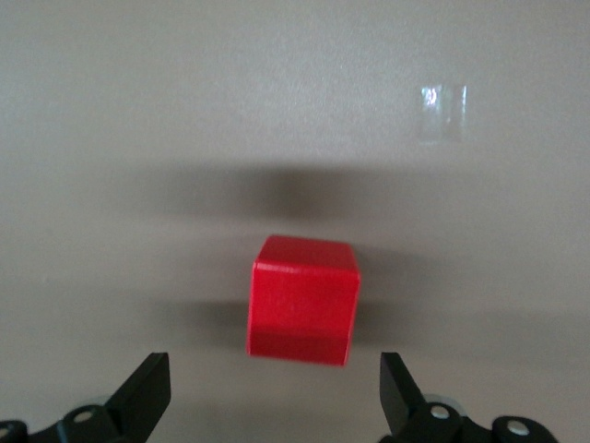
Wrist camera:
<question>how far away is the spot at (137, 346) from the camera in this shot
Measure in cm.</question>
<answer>23 centimetres.</answer>
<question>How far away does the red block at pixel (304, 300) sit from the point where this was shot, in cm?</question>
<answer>16 centimetres.</answer>
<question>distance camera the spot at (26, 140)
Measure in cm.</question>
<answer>20 centimetres.</answer>
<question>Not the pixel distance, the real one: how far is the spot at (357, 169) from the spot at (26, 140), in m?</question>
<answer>0.19 metres.</answer>
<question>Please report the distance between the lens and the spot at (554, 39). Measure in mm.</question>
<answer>178 millimetres.</answer>
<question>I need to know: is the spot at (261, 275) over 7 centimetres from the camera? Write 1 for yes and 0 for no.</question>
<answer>1</answer>
